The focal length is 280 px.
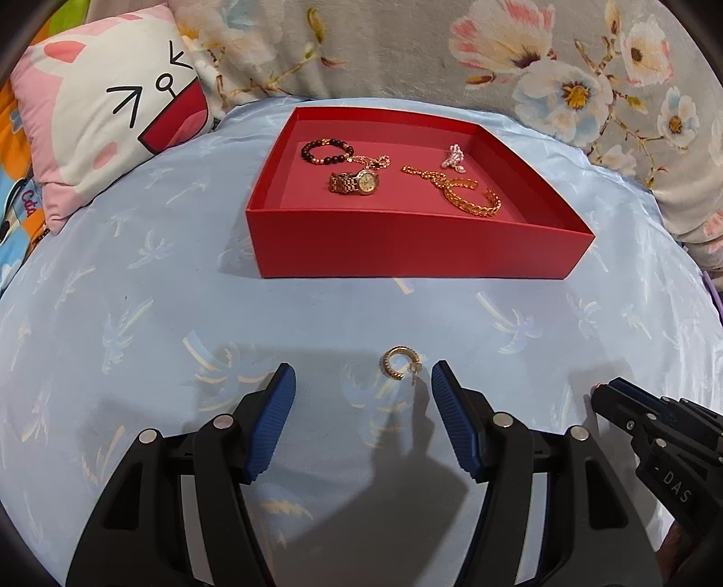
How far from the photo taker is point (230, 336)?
0.441 feet

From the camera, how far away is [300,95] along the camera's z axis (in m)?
0.41

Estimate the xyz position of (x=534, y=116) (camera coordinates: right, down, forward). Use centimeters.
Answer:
(33.0, -33.8, 37.4)

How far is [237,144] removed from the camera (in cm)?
29.4

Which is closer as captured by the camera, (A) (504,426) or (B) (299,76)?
(A) (504,426)

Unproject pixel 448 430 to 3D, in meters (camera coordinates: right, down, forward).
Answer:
(0.032, 0.050, 0.089)

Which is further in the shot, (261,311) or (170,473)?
(261,311)

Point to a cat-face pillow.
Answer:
(109, 118)

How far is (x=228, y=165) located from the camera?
261 millimetres

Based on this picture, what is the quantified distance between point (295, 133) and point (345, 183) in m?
0.12

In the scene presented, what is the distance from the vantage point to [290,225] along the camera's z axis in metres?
0.13

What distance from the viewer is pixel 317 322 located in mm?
146

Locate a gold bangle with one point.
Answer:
[472,201]

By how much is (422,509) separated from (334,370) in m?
0.08

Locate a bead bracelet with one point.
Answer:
[326, 151]

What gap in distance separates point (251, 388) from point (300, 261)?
74 mm

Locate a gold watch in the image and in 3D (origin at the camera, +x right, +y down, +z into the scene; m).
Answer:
(355, 182), at (-0.005, -0.094, 0.222)

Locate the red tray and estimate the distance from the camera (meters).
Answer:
[407, 253], 0.157 meters

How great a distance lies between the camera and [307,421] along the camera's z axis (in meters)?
0.11

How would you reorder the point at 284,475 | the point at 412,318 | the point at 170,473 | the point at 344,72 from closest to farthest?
the point at 170,473, the point at 284,475, the point at 412,318, the point at 344,72

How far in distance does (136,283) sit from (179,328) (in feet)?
0.20

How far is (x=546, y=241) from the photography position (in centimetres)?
15.5
